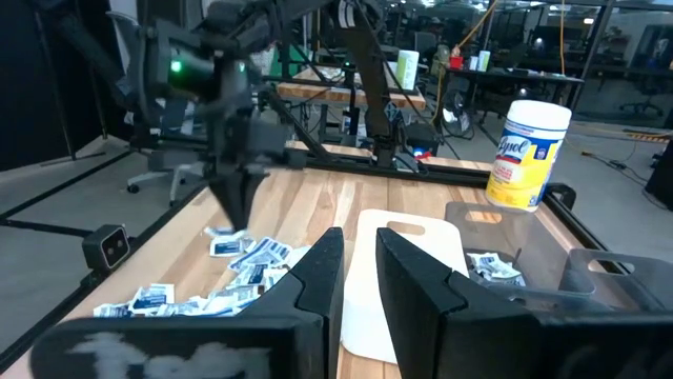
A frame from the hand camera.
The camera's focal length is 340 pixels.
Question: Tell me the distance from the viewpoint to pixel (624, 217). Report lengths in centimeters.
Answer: 254.9 cm

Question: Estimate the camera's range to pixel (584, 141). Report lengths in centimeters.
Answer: 417.6 cm

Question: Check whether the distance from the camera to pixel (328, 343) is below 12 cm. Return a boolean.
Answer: true

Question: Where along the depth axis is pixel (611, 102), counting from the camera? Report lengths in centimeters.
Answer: 449.5 cm

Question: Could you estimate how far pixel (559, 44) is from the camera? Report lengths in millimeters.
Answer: 3774 mm

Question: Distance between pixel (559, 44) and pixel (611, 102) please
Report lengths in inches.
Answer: 57.1 in

